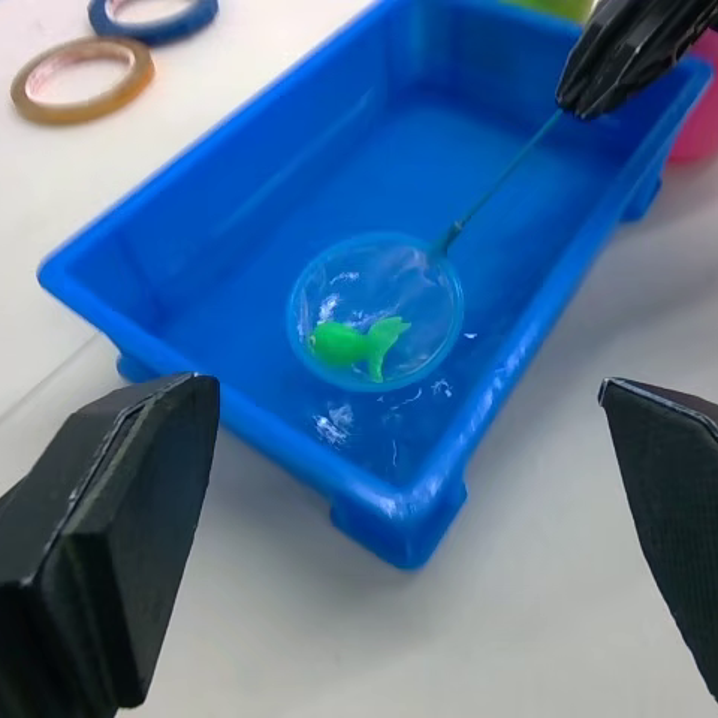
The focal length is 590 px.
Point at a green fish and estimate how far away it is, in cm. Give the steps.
Pixel: (337, 344)
Opposite edges: (317, 324), (387, 349)
Size in the image = sqrt((387 - 317)^2 + (349 - 324)^2) = 74 px
Physical size: about 3.3 cm
Distance from the camera = focal length * physical size / size in the image = 590 * 3.3 / 74 = 26.3 cm
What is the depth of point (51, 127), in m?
0.41
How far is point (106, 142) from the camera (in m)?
0.39
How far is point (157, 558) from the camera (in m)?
0.07
